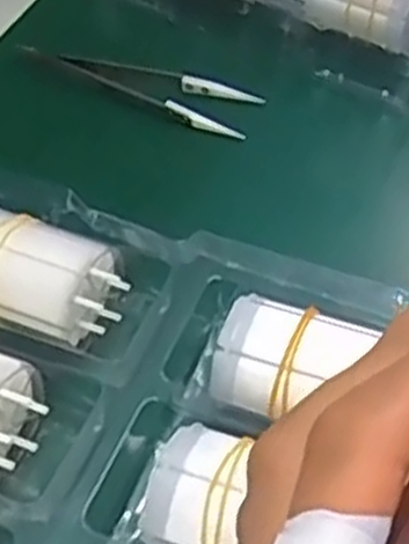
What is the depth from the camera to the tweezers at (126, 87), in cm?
42.9
